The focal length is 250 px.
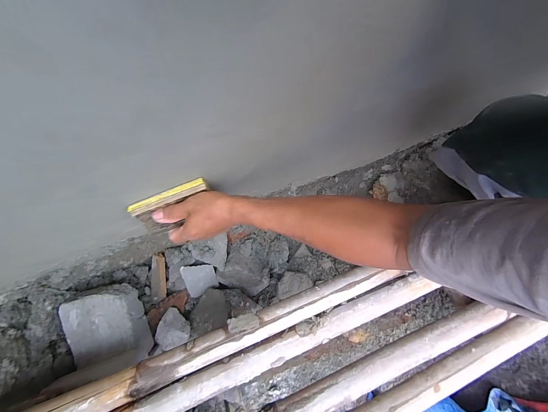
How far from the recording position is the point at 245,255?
2.197ft

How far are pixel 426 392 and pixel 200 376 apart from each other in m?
0.35

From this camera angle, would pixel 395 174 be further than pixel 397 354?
Yes

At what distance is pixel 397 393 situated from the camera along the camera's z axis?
40.5 centimetres

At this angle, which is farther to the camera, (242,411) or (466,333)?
(242,411)

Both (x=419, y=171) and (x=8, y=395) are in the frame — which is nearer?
(x=8, y=395)

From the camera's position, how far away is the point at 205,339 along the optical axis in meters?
0.41

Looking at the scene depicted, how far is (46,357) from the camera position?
543 mm

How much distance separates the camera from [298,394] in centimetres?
40.4

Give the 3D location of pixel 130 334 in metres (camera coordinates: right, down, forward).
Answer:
(-0.316, 0.282, 0.558)

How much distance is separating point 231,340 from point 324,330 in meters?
0.16

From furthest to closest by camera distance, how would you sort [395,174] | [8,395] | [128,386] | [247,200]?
[395,174]
[8,395]
[128,386]
[247,200]

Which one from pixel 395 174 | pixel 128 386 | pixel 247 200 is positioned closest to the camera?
pixel 247 200

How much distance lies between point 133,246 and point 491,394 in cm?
85.1

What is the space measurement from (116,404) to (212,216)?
31.8 centimetres

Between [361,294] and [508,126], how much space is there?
0.33m

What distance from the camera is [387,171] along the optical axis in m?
0.75

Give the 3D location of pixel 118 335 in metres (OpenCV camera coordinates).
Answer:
(-0.342, 0.283, 0.556)

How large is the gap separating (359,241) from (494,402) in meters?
0.60

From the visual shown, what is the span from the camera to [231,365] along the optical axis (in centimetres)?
40.3

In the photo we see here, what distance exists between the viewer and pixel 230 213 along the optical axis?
33.6 centimetres

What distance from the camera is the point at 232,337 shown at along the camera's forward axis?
40.5cm

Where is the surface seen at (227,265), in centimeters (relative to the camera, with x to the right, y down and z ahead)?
(-11.6, 14.7, 62.8)
